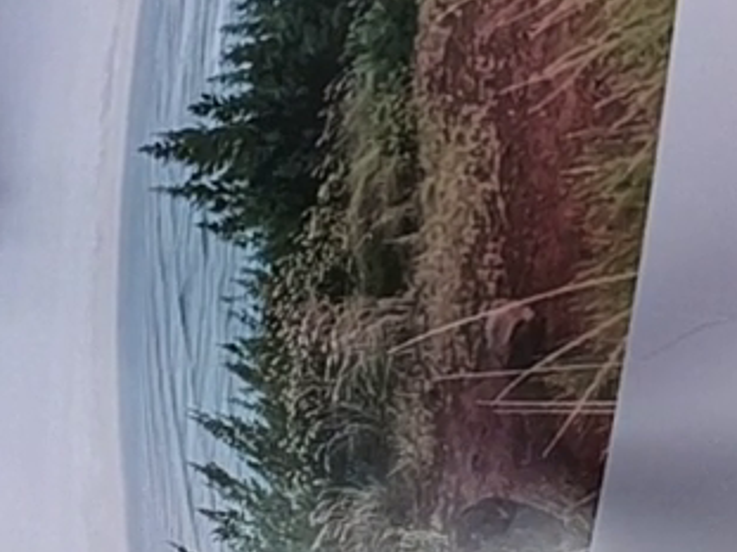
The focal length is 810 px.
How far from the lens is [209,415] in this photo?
167 mm

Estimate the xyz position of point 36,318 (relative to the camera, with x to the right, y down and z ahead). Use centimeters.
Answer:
(-9.7, 1.3, 22.2)

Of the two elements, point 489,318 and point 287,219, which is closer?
point 489,318

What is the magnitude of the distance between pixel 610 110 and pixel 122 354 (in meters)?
0.134

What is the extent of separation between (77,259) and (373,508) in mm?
108

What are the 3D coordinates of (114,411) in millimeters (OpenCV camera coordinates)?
(-64, 34, 196)

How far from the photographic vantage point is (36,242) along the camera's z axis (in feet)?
0.715

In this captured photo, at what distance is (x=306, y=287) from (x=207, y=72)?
0.050m

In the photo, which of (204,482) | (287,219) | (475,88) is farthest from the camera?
(204,482)

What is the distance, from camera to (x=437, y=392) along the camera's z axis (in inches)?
4.88

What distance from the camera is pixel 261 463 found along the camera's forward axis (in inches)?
6.16

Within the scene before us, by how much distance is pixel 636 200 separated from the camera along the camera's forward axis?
9.9cm

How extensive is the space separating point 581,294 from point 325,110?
0.055 metres

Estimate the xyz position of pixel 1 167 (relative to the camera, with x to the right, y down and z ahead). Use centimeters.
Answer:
(-11.5, -3.1, 23.4)

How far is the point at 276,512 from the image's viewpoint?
15.6 cm

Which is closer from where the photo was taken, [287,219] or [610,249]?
[610,249]

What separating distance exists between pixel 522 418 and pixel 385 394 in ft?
0.086

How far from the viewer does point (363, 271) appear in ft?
0.434

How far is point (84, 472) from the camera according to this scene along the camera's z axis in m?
0.213

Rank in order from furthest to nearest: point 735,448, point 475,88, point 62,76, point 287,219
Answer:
1. point 62,76
2. point 287,219
3. point 475,88
4. point 735,448

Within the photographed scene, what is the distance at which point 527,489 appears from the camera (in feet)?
0.376

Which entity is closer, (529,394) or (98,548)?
(529,394)

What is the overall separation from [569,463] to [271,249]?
67mm
